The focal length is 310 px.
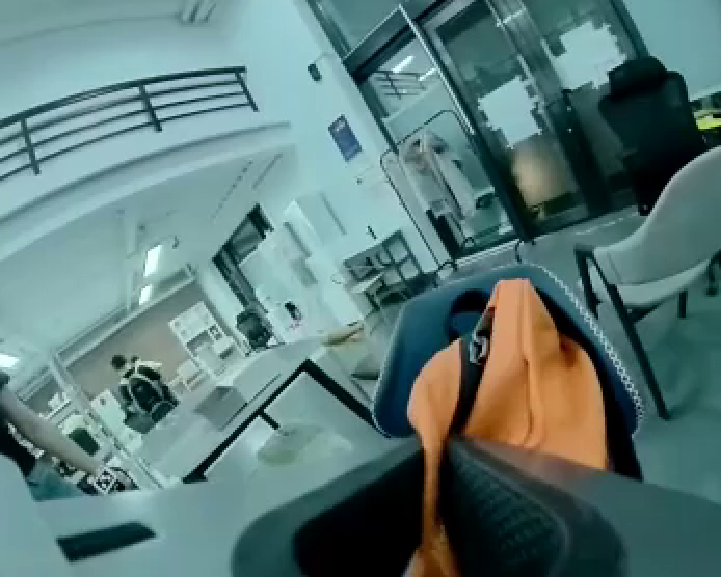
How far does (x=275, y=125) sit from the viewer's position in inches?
146.50

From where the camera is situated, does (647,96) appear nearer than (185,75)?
Yes

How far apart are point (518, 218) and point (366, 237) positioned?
1852 mm

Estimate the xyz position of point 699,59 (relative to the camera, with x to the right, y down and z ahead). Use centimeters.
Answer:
(248.9, -186.9, 119.1)

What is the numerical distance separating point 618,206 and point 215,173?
4350mm

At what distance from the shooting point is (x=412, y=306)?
0.550 meters

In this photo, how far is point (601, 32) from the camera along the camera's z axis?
161.5 centimetres

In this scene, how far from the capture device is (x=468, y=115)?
105.59 inches

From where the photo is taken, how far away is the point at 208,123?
3.191m

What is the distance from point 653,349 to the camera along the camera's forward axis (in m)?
0.915

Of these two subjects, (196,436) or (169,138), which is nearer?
(196,436)

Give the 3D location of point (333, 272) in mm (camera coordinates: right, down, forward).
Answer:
(-339, -192, 3981)

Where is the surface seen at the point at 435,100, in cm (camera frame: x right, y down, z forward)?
(68.4, -192.8, 285.7)

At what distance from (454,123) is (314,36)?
196.2 cm

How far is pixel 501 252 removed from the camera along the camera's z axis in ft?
9.837

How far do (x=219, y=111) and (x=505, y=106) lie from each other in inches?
130.19

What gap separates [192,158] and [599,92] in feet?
12.682

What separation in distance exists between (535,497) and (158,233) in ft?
17.497

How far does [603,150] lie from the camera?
204.2cm

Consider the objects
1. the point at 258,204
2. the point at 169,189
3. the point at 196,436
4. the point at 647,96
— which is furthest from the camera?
the point at 258,204

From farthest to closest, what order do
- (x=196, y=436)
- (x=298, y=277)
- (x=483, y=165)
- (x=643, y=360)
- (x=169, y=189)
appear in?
(x=298, y=277), (x=169, y=189), (x=483, y=165), (x=196, y=436), (x=643, y=360)

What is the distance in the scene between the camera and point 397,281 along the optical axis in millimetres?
3678

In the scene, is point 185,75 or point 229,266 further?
point 229,266
